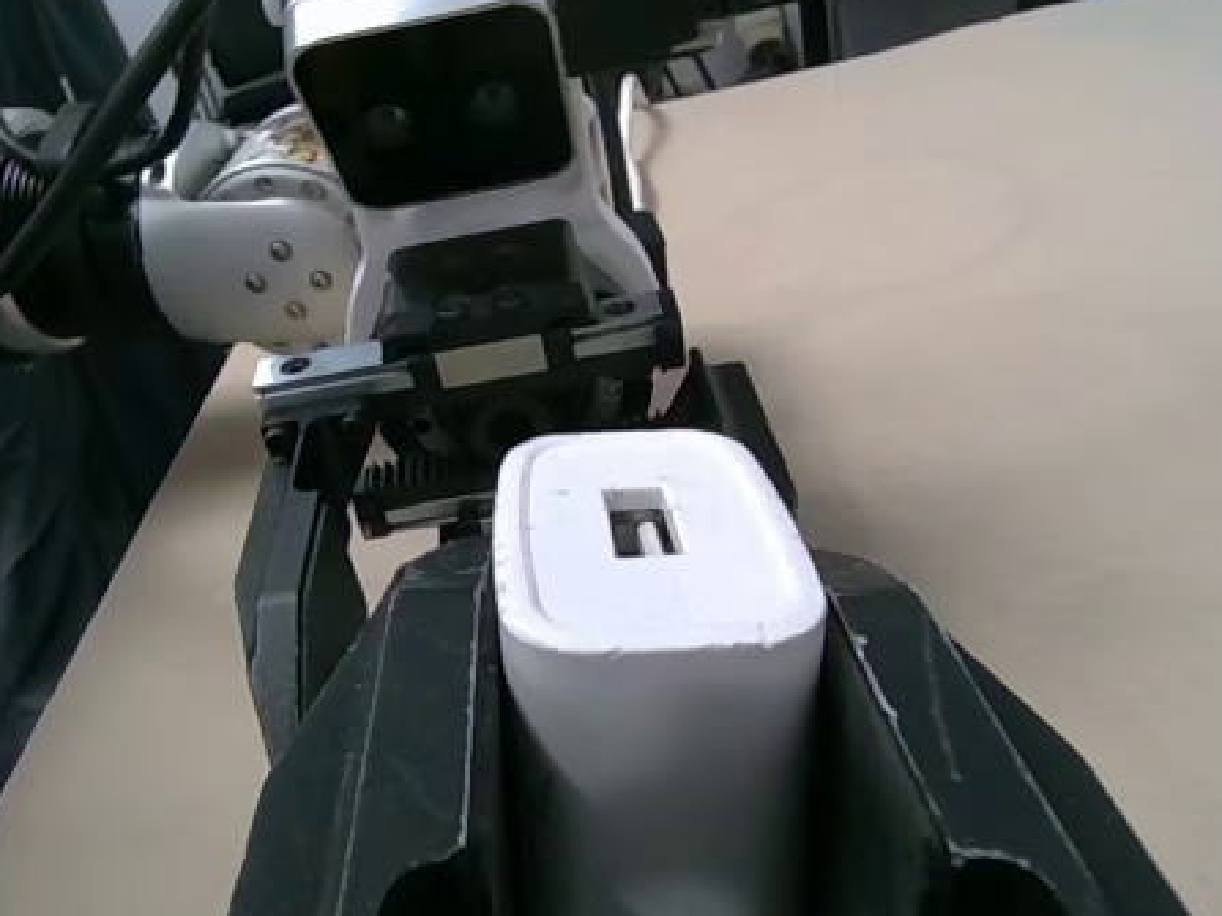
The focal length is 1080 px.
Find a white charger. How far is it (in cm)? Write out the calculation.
Pixel: (657, 581)
Opposite edges: (546, 768), (805, 754)
Size in the image = √((805 − 546)² + (768 − 754)²) = 259 px
True size ≈ 1.7 cm
Depth = focal length × true size / size in the image = 1080 × 1.7 / 259 = 7.1 cm
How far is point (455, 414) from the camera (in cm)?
18.4
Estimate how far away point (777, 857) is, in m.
0.074
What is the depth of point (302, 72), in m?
0.158
